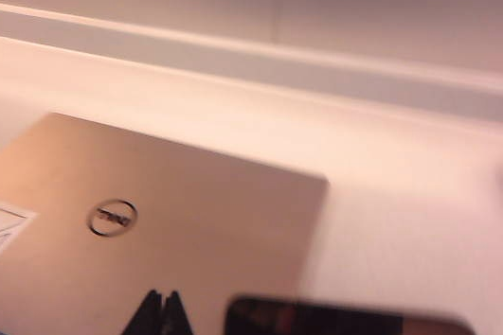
**Question:** Give the along-axis distance from the fingertip plane to the silver laptop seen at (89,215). (Unit: centimeters)
**Answer:** 21.8cm.

**Question:** Identify whether the silver laptop is left or right of the gripper in the image.
**Answer:** Left.

